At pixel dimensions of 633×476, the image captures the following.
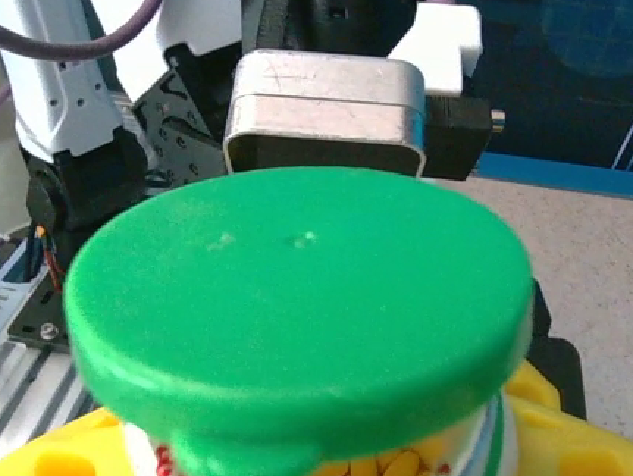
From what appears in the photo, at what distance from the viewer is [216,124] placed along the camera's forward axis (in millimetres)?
261

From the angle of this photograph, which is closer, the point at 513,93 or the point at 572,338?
the point at 572,338

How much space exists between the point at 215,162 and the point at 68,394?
11.21 inches

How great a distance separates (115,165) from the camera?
443 millimetres

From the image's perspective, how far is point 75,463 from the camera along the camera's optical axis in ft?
0.235

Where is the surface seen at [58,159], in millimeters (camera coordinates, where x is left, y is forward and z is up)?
(184, 409, 56)

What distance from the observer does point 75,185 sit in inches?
16.67

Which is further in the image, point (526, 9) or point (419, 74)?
point (526, 9)

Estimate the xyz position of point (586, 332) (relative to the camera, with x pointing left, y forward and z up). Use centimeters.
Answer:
(-25.1, 52.9, -8.8)

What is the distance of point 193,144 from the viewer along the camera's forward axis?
265mm

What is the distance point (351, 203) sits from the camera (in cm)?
7.0

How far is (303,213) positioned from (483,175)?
26.95 inches

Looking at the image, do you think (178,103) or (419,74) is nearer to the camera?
(419,74)

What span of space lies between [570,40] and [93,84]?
0.528m

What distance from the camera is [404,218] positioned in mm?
65

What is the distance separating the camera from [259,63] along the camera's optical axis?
12.2 centimetres

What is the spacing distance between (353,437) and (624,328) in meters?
0.576
